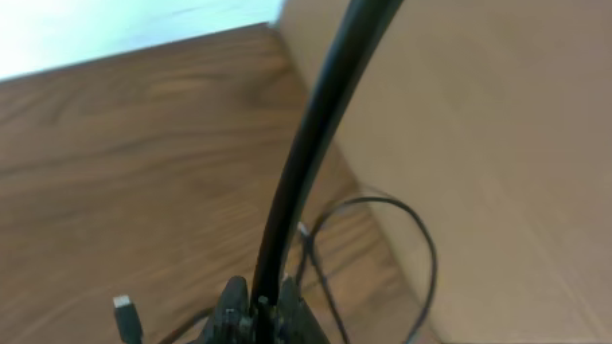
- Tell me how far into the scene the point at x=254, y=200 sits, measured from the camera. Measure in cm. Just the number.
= 44.3
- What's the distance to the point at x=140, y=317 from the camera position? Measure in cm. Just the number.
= 36.8
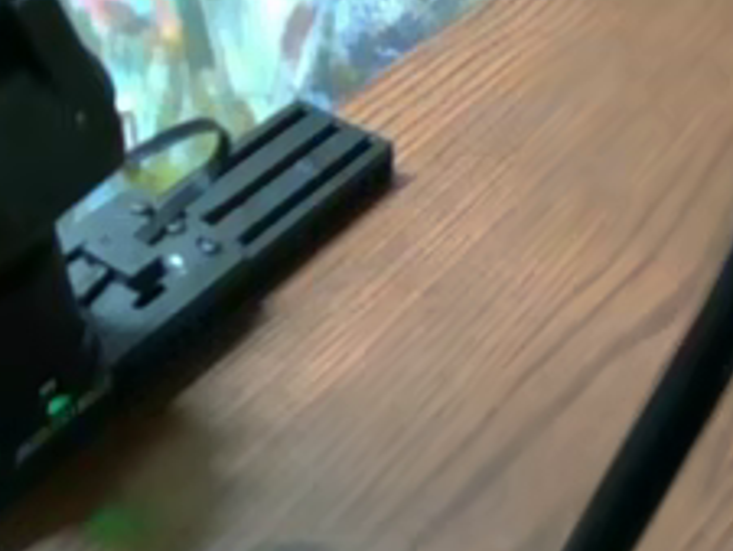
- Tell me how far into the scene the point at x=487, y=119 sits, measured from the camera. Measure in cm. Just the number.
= 57.8
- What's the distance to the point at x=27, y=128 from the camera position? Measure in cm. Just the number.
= 34.3
